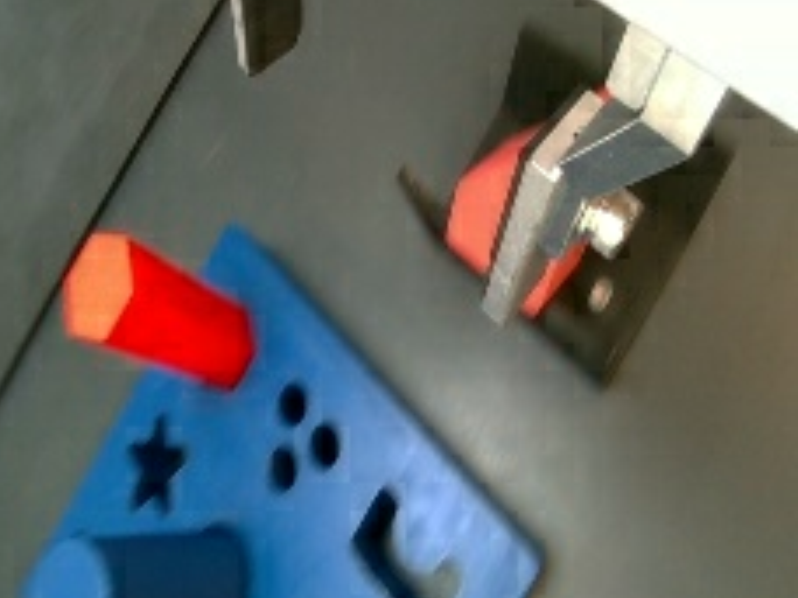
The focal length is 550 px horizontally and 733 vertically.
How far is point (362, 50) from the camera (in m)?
0.404
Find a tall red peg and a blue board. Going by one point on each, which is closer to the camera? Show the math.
Tall red peg: at (120, 295), depth ≈ 23.8 cm
Blue board: at (379, 575), depth ≈ 27.9 cm
Comparison: 23.8 < 27.9
Closer: tall red peg
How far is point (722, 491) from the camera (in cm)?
26.2
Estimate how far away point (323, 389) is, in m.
0.301
